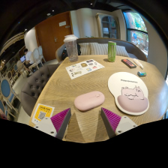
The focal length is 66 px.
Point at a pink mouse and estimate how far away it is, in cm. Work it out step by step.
Location: (90, 100)
Opposite edges: (75, 105), (104, 96)
Apparent span = √((104 - 75)² + (105 - 96)²) = 30 px
True span ≈ 10.4 cm
Distance = focal length · true span / apparent span = 66 · 10.4 / 30 = 22.9 cm
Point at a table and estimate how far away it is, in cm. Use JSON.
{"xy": [71, 88], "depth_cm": 28.6}
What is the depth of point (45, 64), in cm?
277.0
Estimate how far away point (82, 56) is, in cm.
55.9
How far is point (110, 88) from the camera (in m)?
0.256
